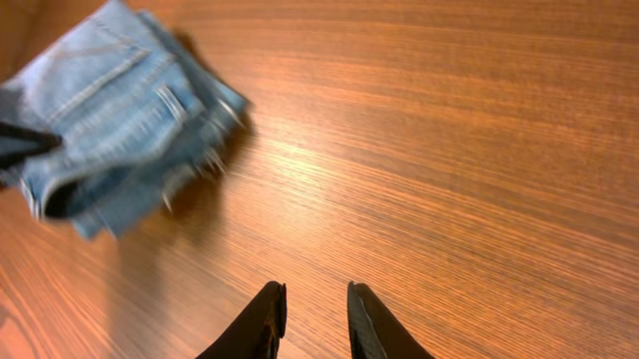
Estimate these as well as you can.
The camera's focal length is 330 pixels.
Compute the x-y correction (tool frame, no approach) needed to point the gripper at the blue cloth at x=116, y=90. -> 0.209 m left, 0.016 m up.
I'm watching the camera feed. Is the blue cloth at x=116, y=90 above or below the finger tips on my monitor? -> Above.
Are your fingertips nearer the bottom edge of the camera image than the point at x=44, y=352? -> No.
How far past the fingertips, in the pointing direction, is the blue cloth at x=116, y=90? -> Roughly 0.267 m.
